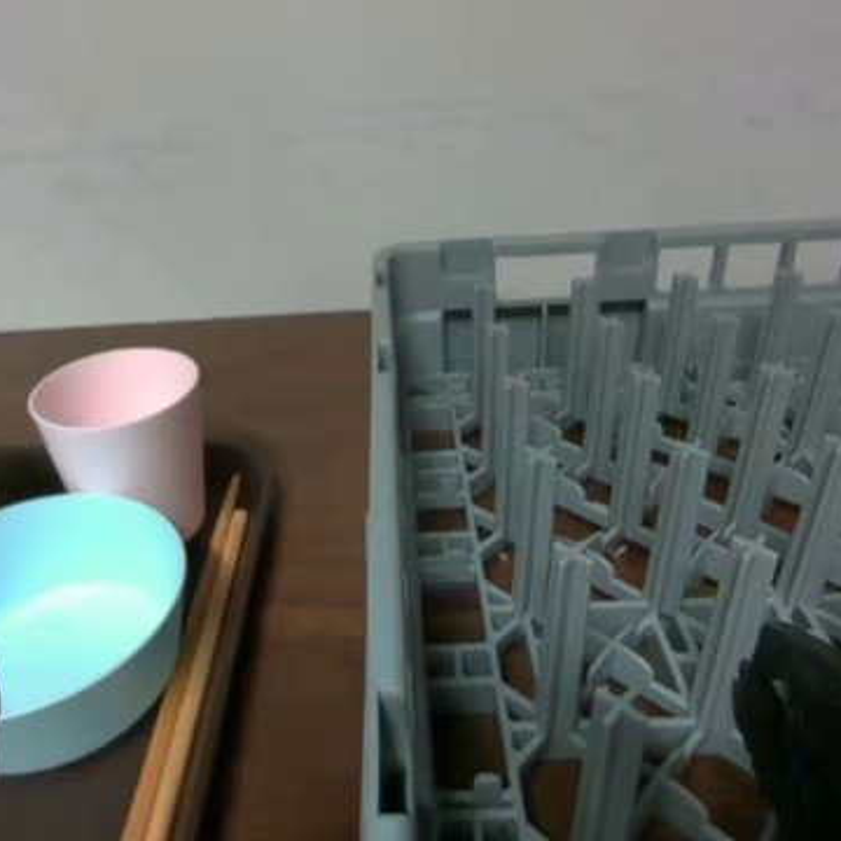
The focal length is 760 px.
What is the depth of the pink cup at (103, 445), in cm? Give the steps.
Actual span ≈ 6.6 cm
Endpoints: (47, 448), (201, 442)
Span in the image = √((201 - 47)² + (448 - 442)²) = 154 px
Depth = focal length · actual span / span in the image = 760 · 6.6 / 154 = 32.6 cm
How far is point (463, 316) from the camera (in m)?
0.477
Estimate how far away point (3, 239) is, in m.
0.606
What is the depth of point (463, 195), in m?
0.577
